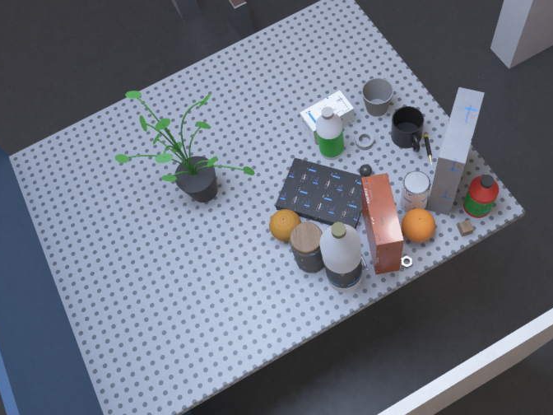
1. So how far away from us is the jar near (307, 247) in this picture, in m? Reply in plain English.
1.32 metres.
2. I'd like to know the distance between the block near (465, 228) and the box near (454, 150). [m] Reply in plain English.
They're about 0.27 metres apart.
3. Depth-wise, the surface at (313, 100) or the box near (454, 150): which comes first? Reply in plain English.
I'd say the box near (454, 150).
4. Pick the farther one: the surface at (81, 338) or the surface at (16, 170). Reply in plain English.
The more distant is the surface at (16, 170).
